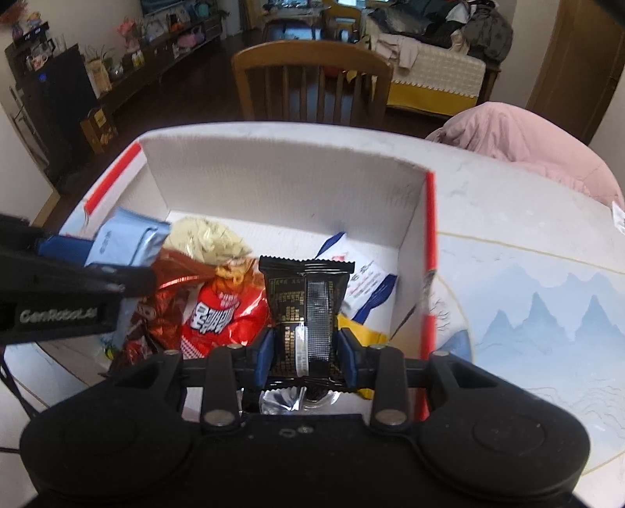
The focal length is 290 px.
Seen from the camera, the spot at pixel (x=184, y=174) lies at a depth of 27 centimeters.
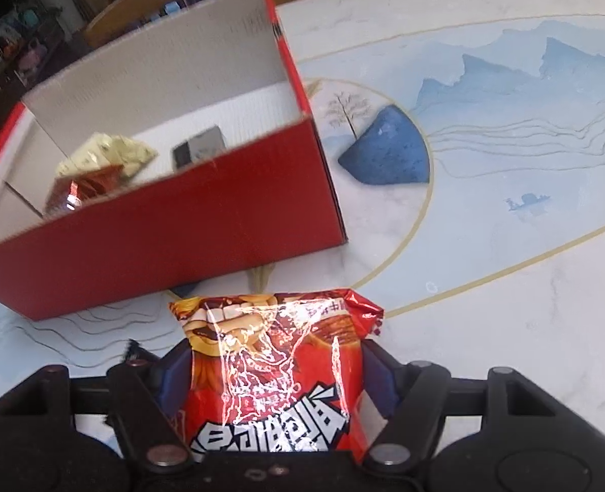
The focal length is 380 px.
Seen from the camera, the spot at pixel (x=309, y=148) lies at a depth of 17 centimeters.
